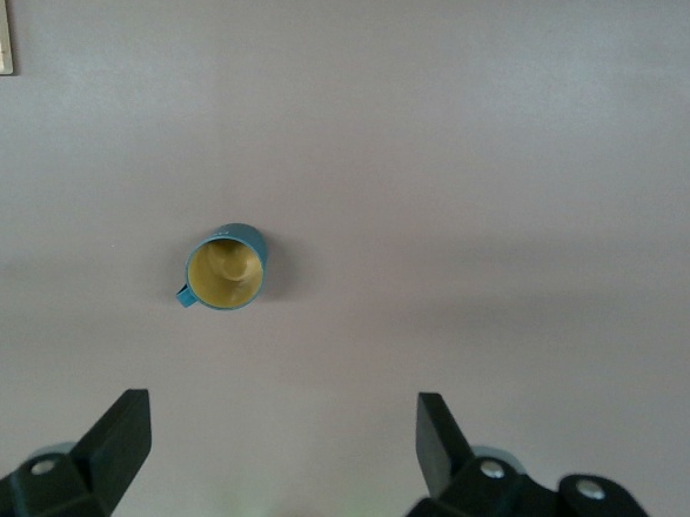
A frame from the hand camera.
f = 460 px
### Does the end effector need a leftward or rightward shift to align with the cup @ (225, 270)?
Confirmed: left.

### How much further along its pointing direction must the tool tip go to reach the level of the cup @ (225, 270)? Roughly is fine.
That'd be 0.41 metres.

